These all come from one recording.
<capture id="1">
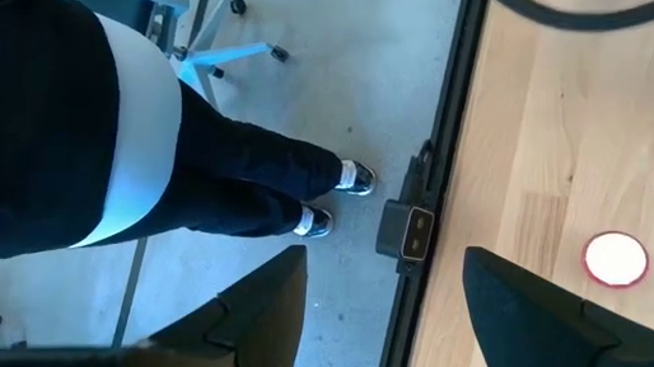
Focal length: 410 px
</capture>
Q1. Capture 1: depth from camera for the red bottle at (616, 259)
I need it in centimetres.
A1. ~20.7 centimeters

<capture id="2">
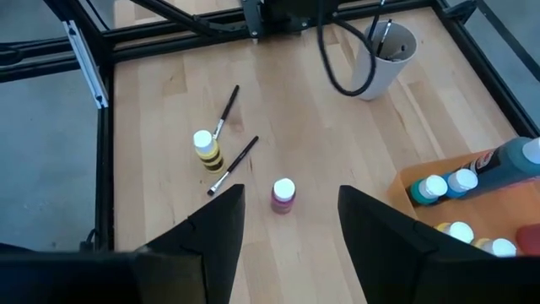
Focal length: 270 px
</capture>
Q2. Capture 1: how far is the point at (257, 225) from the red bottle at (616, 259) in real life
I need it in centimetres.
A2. ~96.2 centimeters

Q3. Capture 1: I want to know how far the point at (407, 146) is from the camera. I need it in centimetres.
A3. ~131.3 centimeters

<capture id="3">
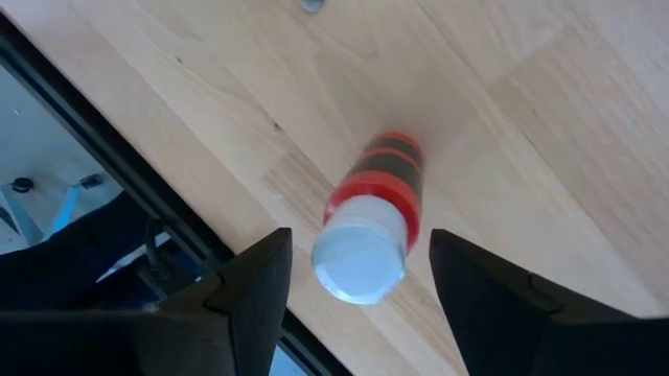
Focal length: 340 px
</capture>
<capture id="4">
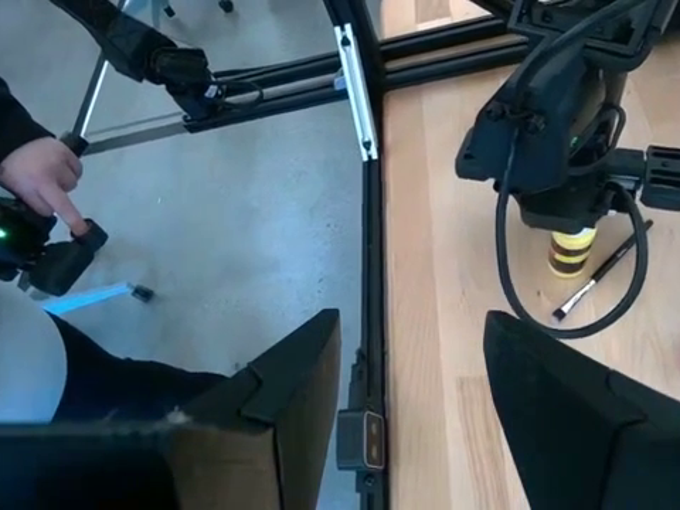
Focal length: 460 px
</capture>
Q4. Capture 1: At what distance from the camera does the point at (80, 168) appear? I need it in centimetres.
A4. ~61.1 centimeters

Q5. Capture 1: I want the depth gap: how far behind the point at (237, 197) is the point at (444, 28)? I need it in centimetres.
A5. ~31.4 centimeters

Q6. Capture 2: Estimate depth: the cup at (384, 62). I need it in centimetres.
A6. ~40.7 centimeters

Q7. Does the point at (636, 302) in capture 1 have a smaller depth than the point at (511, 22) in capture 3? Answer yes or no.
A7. no

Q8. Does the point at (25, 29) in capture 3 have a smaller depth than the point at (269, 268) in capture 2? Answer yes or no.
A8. yes

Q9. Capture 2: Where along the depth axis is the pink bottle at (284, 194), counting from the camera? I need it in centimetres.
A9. ~34.9 centimeters

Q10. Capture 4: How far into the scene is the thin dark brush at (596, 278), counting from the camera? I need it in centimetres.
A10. ~40.2 centimeters

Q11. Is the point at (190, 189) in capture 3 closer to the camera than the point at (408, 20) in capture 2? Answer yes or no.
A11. yes

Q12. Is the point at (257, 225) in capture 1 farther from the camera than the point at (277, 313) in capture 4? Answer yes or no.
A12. no

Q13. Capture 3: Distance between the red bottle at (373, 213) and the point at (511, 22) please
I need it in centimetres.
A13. ~11.6 centimeters

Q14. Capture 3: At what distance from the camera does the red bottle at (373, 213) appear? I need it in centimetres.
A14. ~9.7 centimeters

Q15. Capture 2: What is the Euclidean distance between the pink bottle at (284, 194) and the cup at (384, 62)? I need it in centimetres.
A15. ~24.8 centimeters

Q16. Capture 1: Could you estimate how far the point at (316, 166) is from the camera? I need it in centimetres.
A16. ~112.2 centimeters

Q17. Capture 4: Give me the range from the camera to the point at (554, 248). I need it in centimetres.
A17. ~38.0 centimeters

